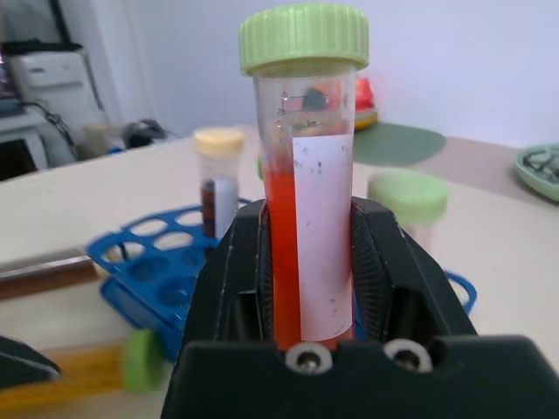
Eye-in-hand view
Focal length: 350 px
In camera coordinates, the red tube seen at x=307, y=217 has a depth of 86 millimeters.
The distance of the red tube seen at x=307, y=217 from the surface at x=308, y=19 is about 44 millimeters.
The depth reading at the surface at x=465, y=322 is 65 millimeters.
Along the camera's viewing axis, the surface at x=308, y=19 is 73 millimeters out.
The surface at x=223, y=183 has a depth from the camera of 239 millimeters.
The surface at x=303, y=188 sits 84 millimeters from the camera.
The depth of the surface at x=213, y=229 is 250 millimeters.
